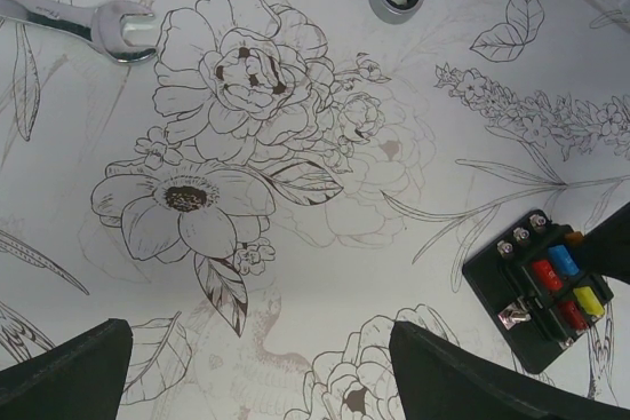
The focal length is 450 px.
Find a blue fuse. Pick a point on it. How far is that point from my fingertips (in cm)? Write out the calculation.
Where the fingertips would meet: pixel (245, 329), depth ≈ 15.0 cm
Blue fuse: pixel (563, 261), depth ≈ 26.6 cm
Ahead = object depth - fingertip depth = 26.6 - 15.0 = 11.6 cm
Right of the fingertips ≈ 18.5 cm
Down from the fingertips ≈ -2.6 cm
Total distance = sqrt(ahead^2 + right^2 + down^2) = sqrt(11.6^2 + 18.5^2 + (-2.6)^2) = 22.0 cm
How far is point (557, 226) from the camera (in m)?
0.28
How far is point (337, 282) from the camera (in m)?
0.27
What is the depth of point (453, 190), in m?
0.28
